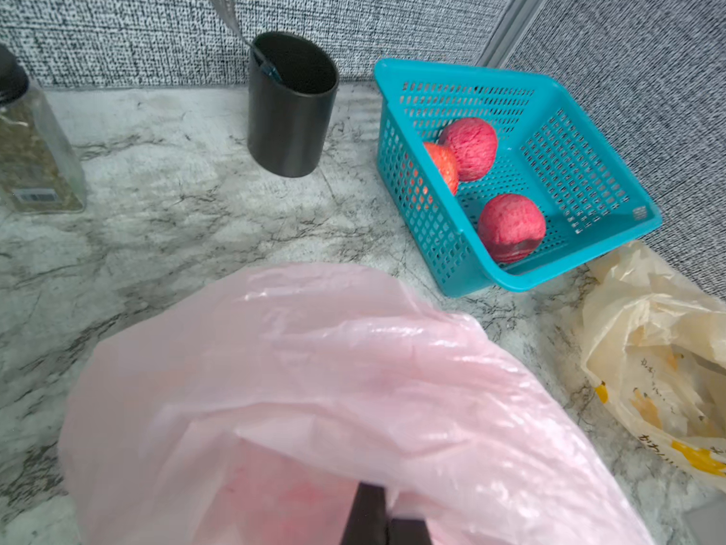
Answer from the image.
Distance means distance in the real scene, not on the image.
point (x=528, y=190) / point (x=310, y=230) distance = 36 centimetres.
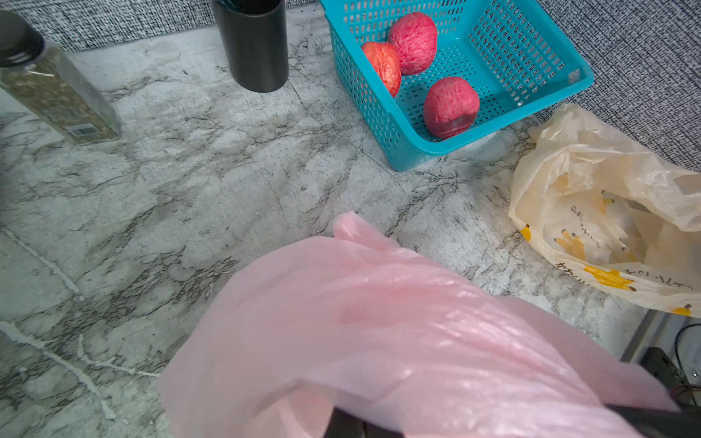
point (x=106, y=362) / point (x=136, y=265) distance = 8 centimetres.
